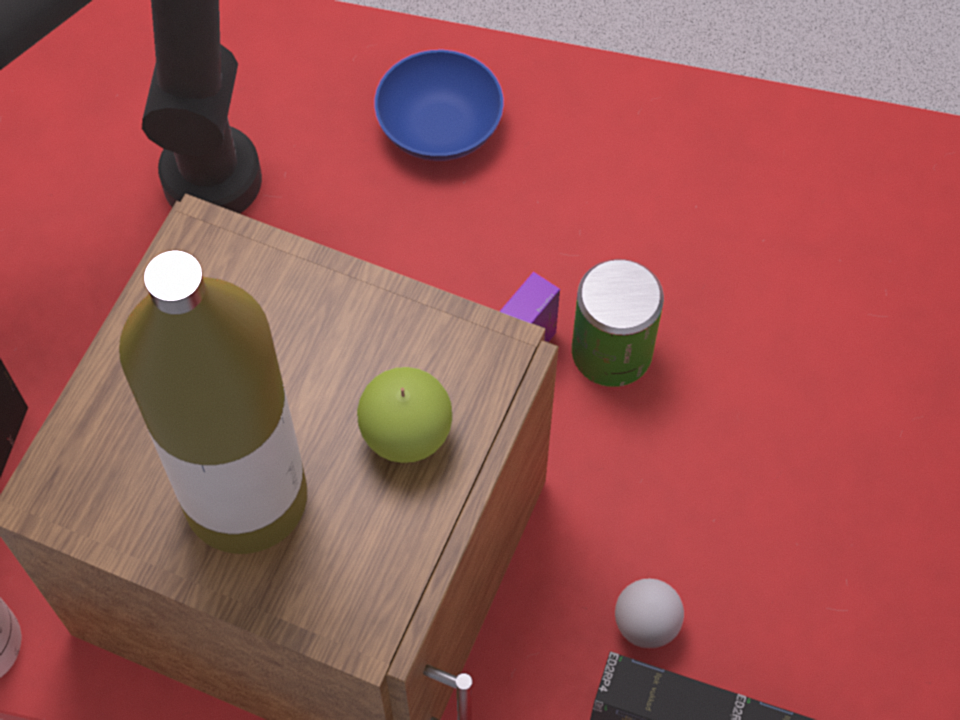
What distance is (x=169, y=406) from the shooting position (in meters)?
0.944

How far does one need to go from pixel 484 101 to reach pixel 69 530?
660mm

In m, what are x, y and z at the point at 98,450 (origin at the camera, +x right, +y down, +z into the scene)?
(-0.272, 0.065, 1.187)

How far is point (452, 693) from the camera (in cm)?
137.2

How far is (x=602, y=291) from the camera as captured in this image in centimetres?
141.8

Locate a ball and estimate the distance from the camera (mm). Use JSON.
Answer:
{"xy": [649, 613], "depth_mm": 1346}

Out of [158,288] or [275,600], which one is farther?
[275,600]

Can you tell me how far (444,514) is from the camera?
1.165 metres

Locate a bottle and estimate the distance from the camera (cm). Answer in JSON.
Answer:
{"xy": [215, 405], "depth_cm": 94.5}

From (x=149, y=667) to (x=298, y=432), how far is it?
308mm

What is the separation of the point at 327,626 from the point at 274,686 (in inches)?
5.47

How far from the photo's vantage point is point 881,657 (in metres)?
1.387

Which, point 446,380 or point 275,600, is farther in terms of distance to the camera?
point 446,380

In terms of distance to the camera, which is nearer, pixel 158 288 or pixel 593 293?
pixel 158 288

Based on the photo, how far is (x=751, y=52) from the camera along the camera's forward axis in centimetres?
261.1

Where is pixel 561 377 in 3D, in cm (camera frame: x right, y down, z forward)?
(7.4, 1.6, 150.4)

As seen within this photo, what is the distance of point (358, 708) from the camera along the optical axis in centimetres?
119.0

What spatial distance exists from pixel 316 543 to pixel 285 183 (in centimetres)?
53.7

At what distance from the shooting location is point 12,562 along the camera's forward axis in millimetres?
1423
